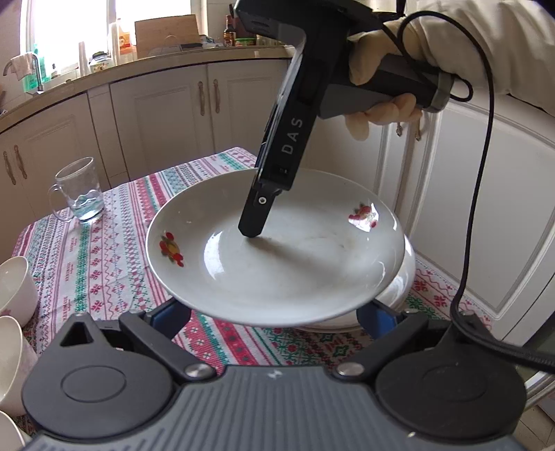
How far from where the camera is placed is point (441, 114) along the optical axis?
1.764 feet

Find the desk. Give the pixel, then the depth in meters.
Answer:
[114, 264], 0.284 meters

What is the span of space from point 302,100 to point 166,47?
4.417 ft

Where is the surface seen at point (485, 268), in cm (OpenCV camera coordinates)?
(62.0, 10.3, 56.8)

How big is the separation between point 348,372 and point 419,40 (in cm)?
22.0

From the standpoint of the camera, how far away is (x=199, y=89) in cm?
85.5

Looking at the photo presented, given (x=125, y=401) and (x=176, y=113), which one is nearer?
(x=125, y=401)

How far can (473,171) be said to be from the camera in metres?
0.521

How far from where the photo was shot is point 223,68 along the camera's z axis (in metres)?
0.852

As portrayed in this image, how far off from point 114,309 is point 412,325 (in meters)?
0.270

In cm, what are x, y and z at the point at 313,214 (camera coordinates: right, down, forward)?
(3.1, -1.5, 20.3)

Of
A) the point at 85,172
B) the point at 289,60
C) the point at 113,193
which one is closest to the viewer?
the point at 85,172

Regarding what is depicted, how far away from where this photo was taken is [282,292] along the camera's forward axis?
0.501 ft

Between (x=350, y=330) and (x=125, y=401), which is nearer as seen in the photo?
(x=125, y=401)

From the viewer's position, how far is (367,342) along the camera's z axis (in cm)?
19.6

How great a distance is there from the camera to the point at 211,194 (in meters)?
0.207

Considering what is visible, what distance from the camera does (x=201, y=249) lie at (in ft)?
0.591

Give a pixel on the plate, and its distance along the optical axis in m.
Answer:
[278,264], 0.167 m

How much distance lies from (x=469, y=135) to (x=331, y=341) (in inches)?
25.20
